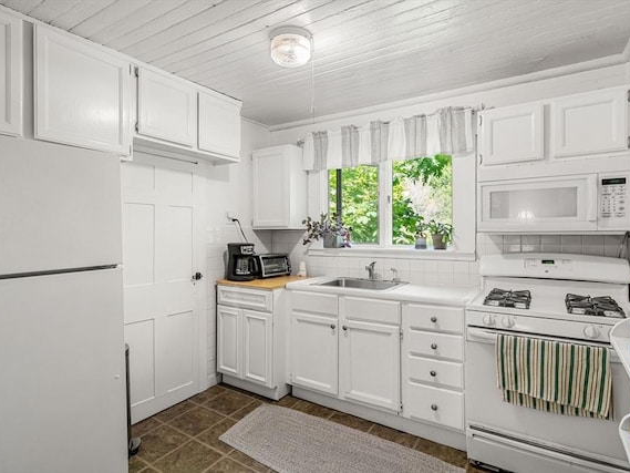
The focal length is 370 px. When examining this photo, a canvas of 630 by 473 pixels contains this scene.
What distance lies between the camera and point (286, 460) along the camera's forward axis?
220cm

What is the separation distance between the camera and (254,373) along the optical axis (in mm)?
3001

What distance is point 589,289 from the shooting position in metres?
2.29

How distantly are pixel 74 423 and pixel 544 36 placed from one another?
310 cm

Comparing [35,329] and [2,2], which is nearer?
[35,329]

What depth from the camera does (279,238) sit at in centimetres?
387

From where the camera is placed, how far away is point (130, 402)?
2.34m

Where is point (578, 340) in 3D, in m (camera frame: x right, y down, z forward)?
(1.33, 0.53, 1.89)

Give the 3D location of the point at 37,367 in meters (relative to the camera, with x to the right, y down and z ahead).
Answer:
(-1.11, 0.52, 1.43)

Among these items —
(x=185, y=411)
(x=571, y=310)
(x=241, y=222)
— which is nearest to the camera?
(x=571, y=310)

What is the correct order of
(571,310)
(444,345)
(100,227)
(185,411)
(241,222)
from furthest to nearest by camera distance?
(241,222), (185,411), (444,345), (571,310), (100,227)

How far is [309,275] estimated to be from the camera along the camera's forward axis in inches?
143

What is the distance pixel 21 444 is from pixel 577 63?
11.9 ft

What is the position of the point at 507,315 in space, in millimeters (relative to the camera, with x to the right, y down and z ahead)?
(1059, 433, 2050)

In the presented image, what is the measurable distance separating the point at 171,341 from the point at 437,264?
87.5 inches

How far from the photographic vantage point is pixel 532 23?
200 centimetres

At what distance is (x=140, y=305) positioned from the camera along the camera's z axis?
2658mm

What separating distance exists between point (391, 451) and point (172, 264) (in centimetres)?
206

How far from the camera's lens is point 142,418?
265cm

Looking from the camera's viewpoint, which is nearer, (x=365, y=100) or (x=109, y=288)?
(x=109, y=288)

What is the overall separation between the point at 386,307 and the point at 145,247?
5.96 feet

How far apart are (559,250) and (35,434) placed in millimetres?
3054

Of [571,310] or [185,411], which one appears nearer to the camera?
[571,310]
